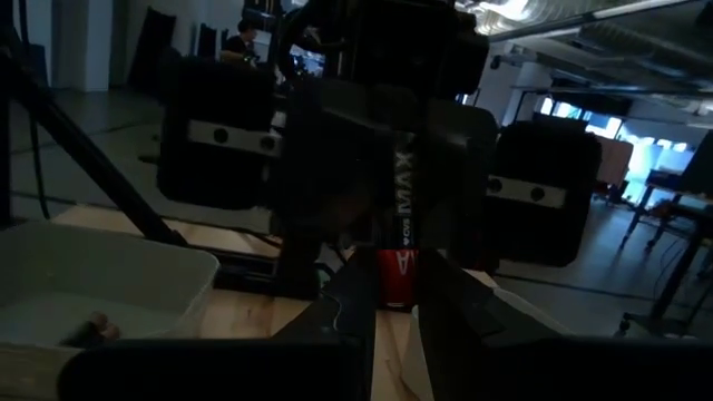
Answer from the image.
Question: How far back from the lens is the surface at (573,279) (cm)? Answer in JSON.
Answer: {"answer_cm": 335.7}

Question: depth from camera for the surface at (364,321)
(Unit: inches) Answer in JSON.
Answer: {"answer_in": 2.5}

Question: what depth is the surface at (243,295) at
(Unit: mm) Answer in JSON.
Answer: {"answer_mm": 471}

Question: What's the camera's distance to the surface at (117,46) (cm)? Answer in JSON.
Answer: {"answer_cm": 481.7}

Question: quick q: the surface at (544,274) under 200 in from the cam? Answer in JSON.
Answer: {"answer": true}

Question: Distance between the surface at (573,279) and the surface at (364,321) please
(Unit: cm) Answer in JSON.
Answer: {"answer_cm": 391.7}

